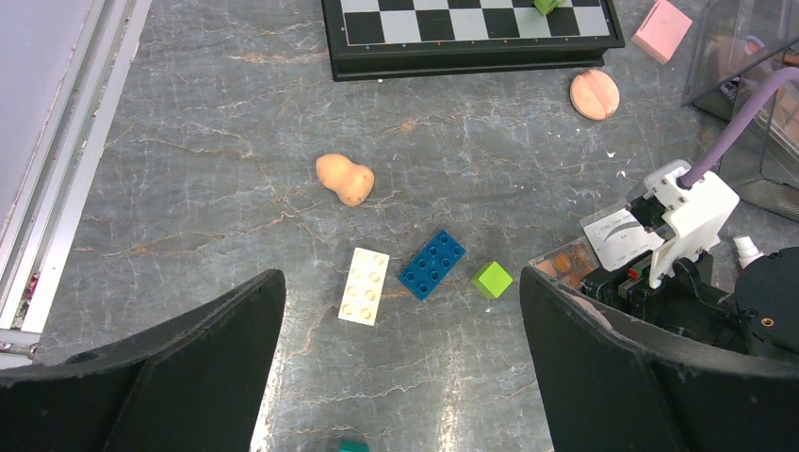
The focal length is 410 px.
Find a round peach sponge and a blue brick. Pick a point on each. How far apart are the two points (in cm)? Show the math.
Round peach sponge: at (595, 94), depth ≈ 45.1 cm
Blue brick: at (432, 265), depth ≈ 38.1 cm
Offset in the image plane ≈ 26.1 cm
Depth offset = 45.1 - 38.1 = 7.0 cm
Total distance = √(offset in the image plane² + depth offset²) = √(26.1² + 7.0²) = 27.0 cm
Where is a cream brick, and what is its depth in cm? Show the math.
Position in the image: (364, 285)
Opposite edges: (355, 322), (372, 251)
Apparent span = √((372 - 355)² + (322 - 251)²) = 73 px
Real span ≈ 6.4 cm
Distance from the camera = focal length · real span / apparent span = 410 · 6.4 / 73 = 35.9 cm
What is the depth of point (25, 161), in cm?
34.6
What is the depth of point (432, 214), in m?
0.40
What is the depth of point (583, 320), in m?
0.10
